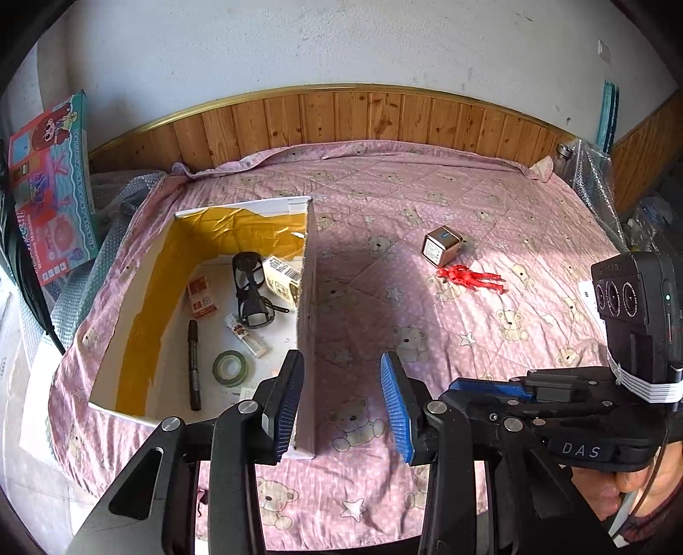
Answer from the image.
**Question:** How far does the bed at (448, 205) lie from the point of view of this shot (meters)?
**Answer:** 0.546 m

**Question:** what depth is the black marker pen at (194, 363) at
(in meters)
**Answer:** 0.297 m

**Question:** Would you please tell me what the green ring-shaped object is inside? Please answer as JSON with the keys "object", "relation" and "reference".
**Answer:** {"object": "green ring-shaped object", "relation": "in", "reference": "open white box with yellow-brown tape along its inner sides"}

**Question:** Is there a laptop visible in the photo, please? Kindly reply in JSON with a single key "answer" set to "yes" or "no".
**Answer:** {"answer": "no"}

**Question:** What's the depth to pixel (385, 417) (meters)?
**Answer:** 0.267 m

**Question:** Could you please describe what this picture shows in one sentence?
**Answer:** A pair of black gripper jaws with blue pads reaches over a bed with a pink teddy-bear-patterned cover, where an open box of small items sits to the left and a small box and a red object lie to the right, while another gripper is held by a hand at the right edge.

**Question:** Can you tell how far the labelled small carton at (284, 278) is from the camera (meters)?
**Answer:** 0.337 m

